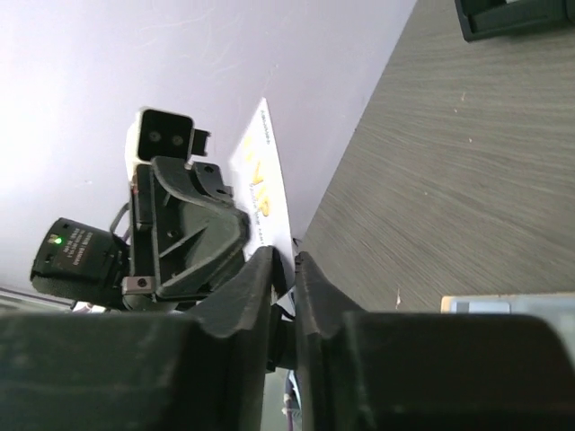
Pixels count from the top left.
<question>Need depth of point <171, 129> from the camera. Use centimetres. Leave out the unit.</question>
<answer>28.2</answer>
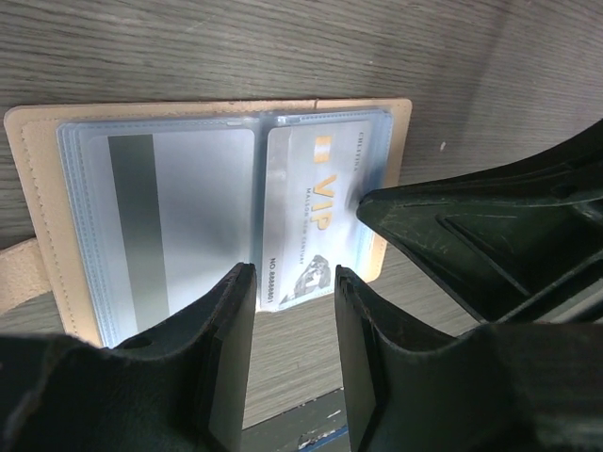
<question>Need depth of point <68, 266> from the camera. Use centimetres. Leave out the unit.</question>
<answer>12.9</answer>
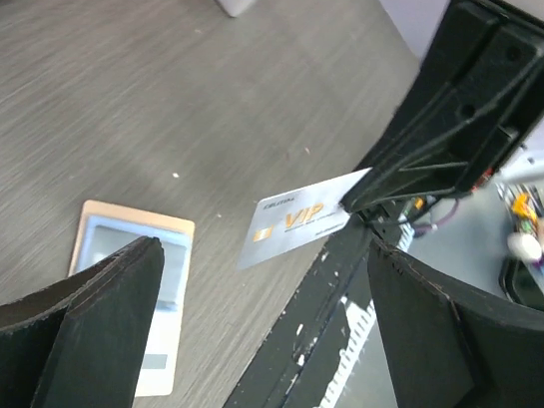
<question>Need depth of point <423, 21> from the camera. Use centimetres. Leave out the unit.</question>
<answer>68.2</answer>
